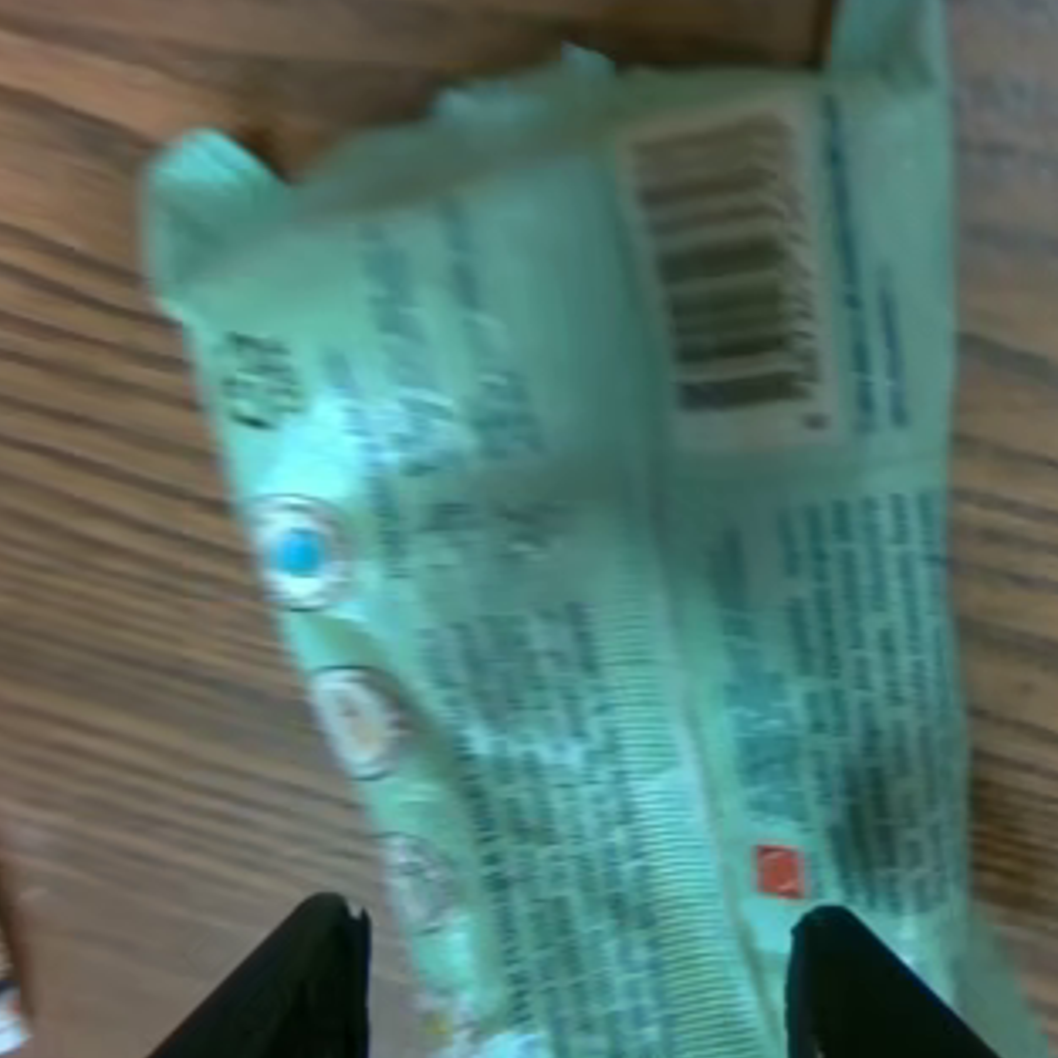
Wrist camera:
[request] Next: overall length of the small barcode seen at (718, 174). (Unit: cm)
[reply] 2.5 centimeters.
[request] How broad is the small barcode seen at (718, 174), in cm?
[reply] 1.4 centimeters.
